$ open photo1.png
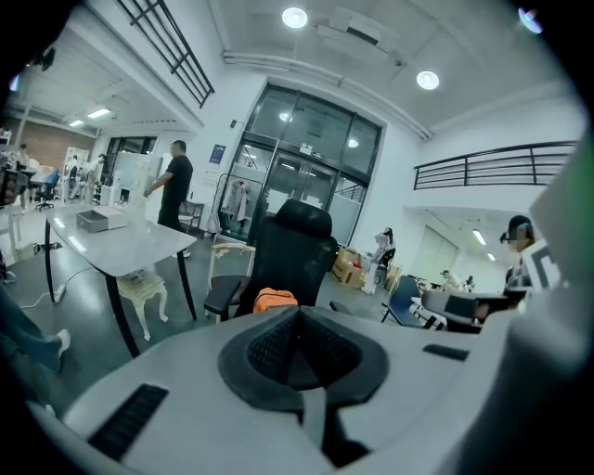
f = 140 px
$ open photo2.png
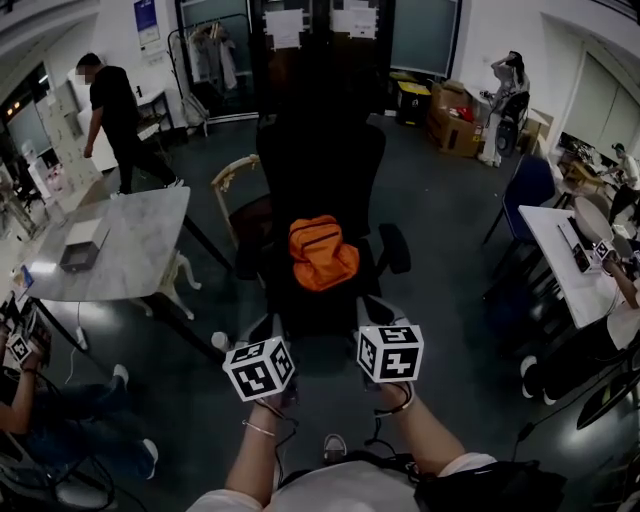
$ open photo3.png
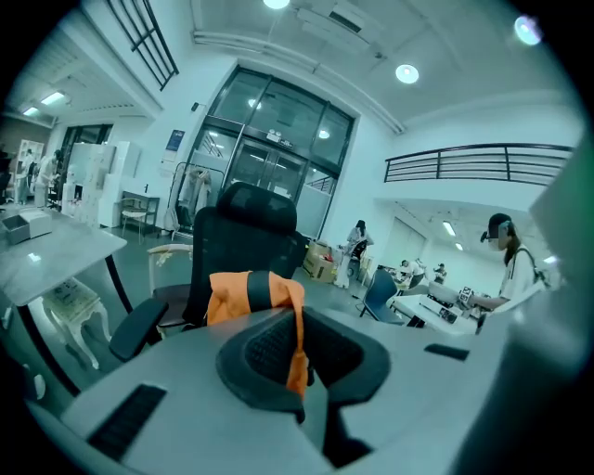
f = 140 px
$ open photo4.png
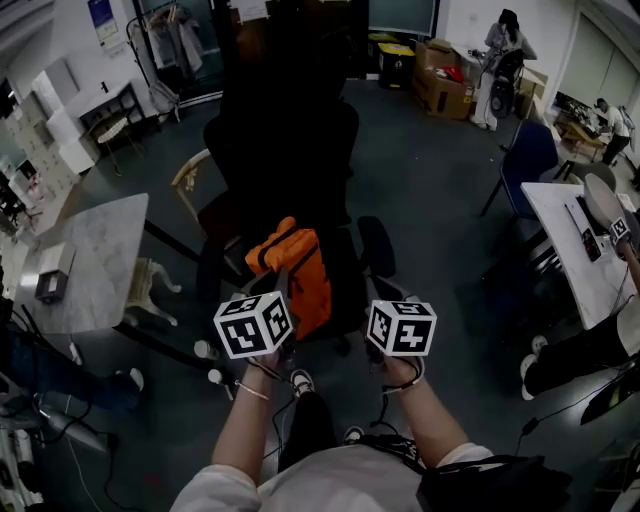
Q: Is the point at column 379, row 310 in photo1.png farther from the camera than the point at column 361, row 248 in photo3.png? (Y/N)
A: N
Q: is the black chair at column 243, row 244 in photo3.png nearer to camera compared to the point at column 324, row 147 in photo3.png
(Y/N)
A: Y
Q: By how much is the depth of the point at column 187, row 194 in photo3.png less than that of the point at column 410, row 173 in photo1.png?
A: 1.09 meters
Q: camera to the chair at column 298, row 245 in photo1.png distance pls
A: 0.85 meters
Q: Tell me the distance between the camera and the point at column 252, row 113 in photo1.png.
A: 2.85 meters
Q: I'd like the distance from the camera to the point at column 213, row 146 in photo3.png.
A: 2.51 meters
